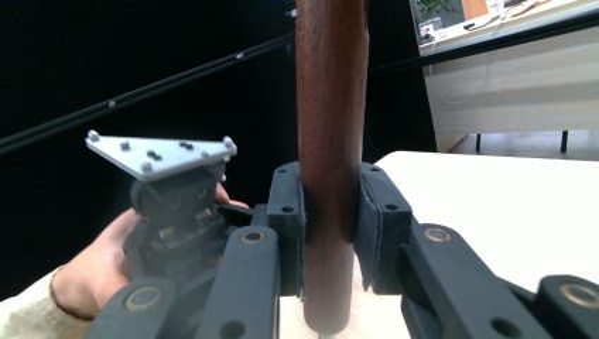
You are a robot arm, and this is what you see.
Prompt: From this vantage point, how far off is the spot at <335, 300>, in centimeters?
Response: 12 centimeters

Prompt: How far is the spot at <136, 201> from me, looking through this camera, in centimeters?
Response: 18 centimeters

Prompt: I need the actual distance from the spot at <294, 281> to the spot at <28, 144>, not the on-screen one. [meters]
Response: 1.16 meters

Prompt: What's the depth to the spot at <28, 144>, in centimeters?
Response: 91 centimeters

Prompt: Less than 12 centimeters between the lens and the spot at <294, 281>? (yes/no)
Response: yes

